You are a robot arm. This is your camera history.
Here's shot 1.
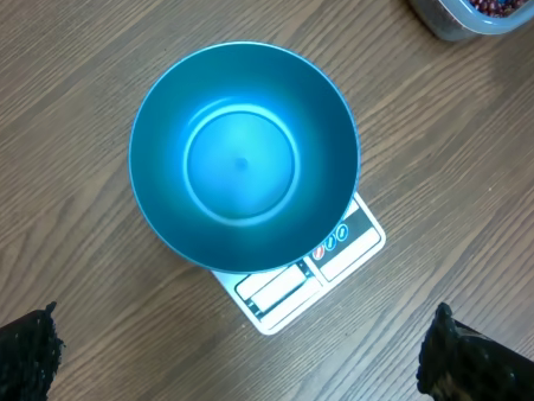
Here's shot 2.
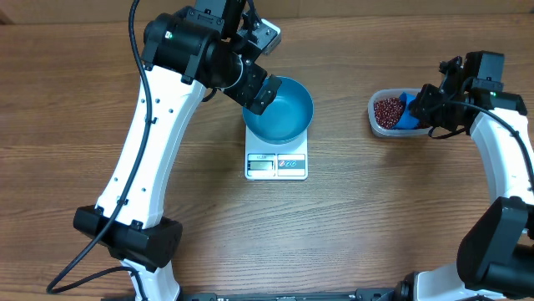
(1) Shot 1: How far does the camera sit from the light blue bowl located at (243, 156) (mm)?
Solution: About 341 millimeters.
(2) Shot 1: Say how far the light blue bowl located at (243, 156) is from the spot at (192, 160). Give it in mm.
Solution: The distance is about 45 millimeters.
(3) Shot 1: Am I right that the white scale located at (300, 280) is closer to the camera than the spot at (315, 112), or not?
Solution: No.
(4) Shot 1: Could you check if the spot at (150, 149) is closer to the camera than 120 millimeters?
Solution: No.
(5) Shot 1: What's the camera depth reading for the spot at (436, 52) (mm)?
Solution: 400 millimeters or so.
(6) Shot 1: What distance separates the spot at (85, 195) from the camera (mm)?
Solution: Its depth is about 360 millimeters.
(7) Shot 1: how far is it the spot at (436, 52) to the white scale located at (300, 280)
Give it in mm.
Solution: Approximately 269 millimeters.
